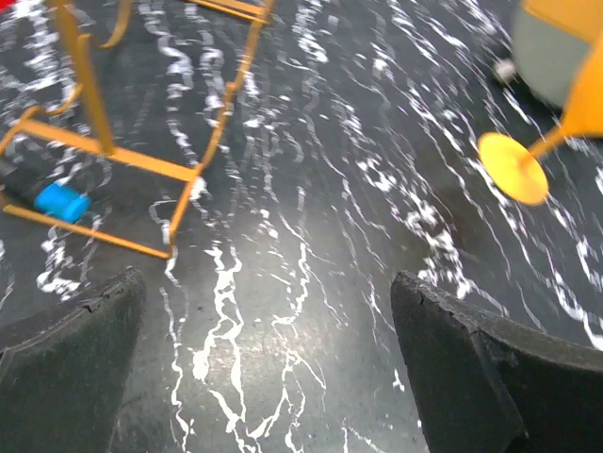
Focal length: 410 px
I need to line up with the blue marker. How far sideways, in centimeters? My estimate is 18.6 centimetres left.
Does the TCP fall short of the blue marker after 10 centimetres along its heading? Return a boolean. True
